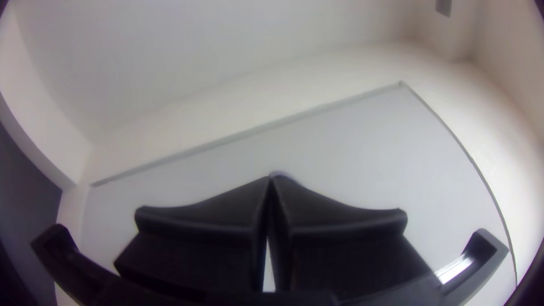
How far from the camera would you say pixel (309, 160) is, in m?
It's 0.634 metres away.

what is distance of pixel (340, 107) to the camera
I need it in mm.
I'd say 762 millimetres.

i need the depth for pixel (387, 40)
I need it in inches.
About 40.7 inches from the camera.

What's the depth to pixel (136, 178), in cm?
Its depth is about 71.6 centimetres.

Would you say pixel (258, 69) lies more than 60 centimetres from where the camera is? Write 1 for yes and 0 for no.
1

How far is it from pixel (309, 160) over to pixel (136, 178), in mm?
~758 millimetres

